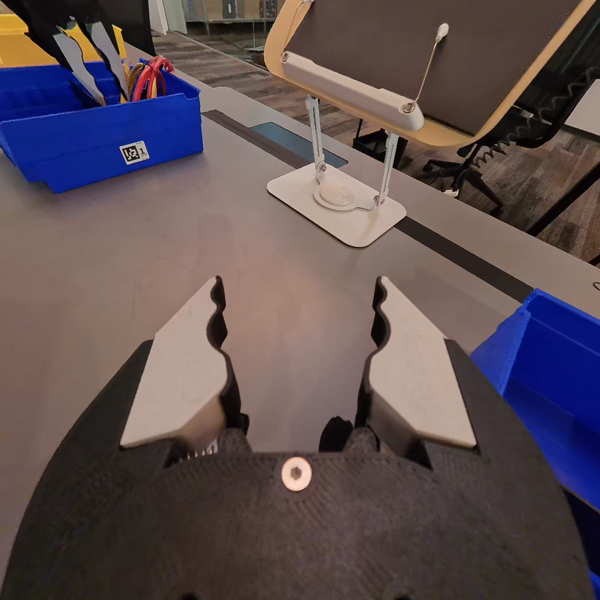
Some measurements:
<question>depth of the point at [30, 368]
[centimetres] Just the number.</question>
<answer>24.3</answer>
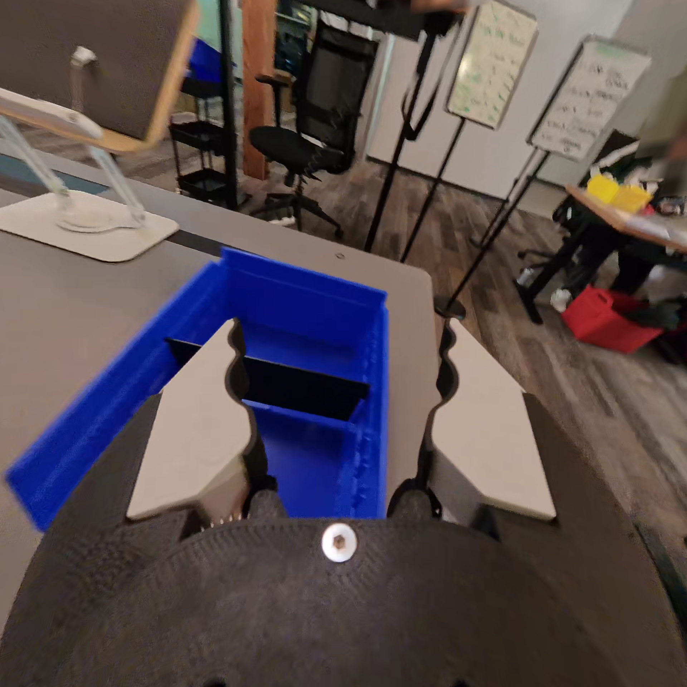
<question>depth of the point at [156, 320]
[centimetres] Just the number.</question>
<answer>25.3</answer>
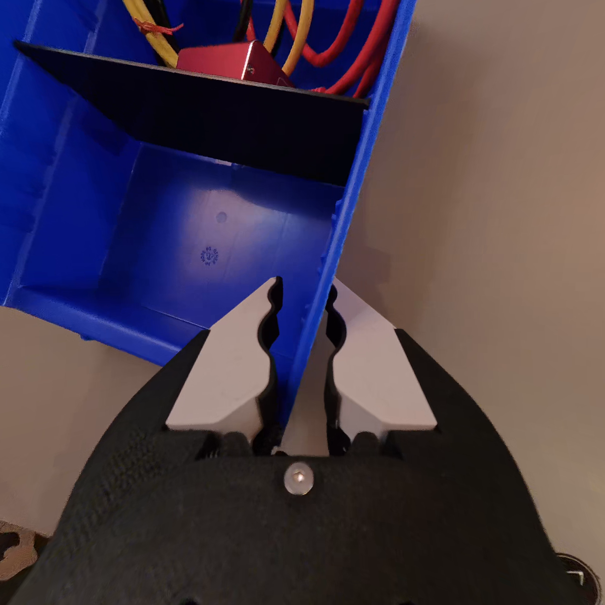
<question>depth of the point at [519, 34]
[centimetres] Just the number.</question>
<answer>16.9</answer>
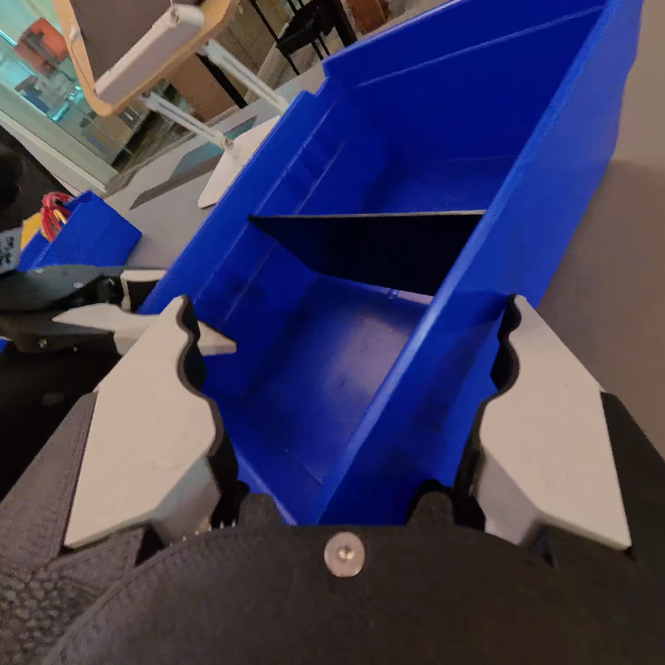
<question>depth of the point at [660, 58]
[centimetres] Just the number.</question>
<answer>20.9</answer>
